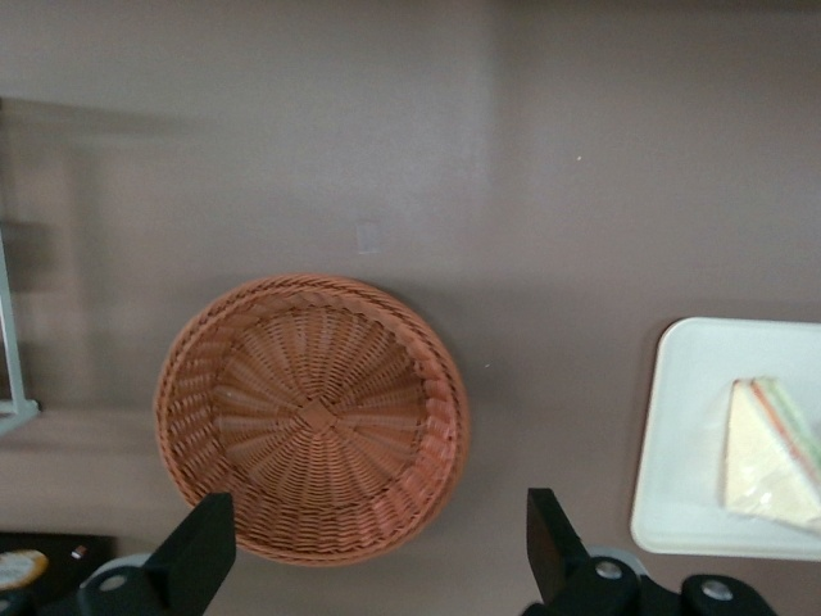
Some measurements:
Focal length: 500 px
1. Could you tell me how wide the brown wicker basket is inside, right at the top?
approx. 0.275 m
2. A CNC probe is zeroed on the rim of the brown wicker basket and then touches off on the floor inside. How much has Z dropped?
approx. 0.046 m
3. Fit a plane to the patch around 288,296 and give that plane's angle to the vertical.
approx. 30 deg
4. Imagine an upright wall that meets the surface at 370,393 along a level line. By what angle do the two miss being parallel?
approx. 89 deg
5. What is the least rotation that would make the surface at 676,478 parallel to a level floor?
approx. 1 deg
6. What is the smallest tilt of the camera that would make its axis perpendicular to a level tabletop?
approx. 10 deg
